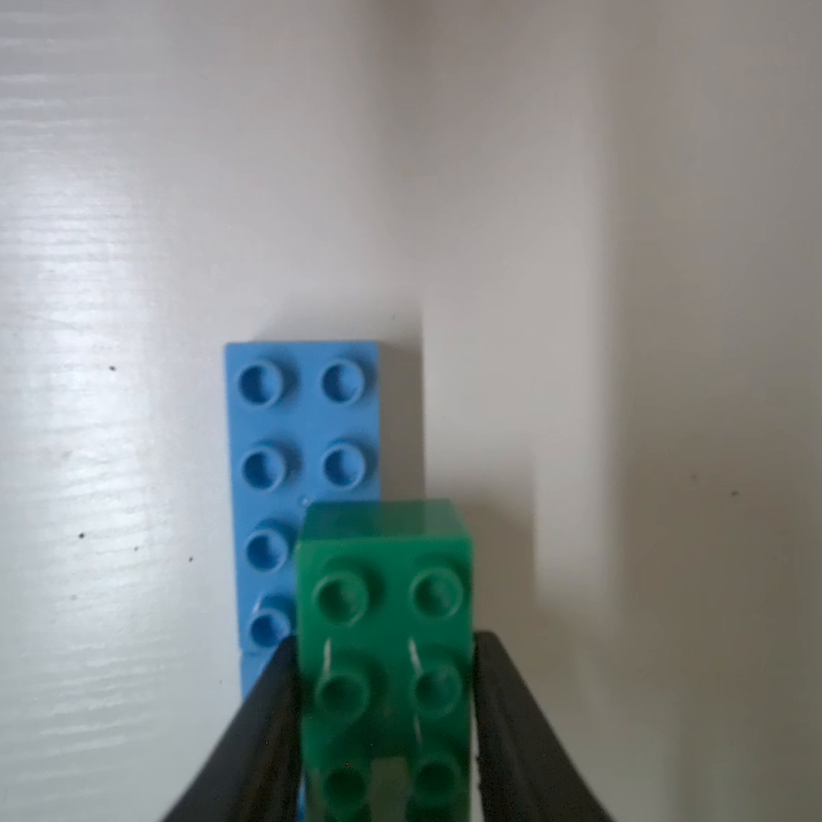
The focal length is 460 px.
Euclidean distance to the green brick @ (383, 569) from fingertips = 1.1 inches
